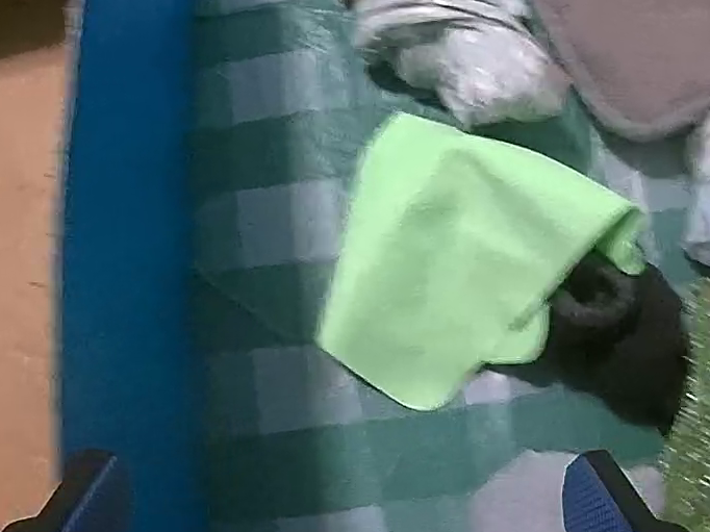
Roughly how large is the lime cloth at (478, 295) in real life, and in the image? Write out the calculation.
Physical size ≈ 8.7 cm
Edges: (447, 404), (522, 147)
Apparent size = √((522 - 447)² + (404 - 147)²) = 268 px
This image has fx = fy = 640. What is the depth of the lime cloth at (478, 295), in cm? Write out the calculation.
Distance from the camera = focal length · physical size / apparent size = 640 · 8.7 / 268 = 20.8 cm
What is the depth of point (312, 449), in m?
0.209
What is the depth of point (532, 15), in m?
0.241
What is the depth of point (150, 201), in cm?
18.0
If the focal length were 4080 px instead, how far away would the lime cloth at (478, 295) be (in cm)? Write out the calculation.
Distance from the camera = focal length · physical size / apparent size = 4080 · 8.7 / 268 = 132.4 cm
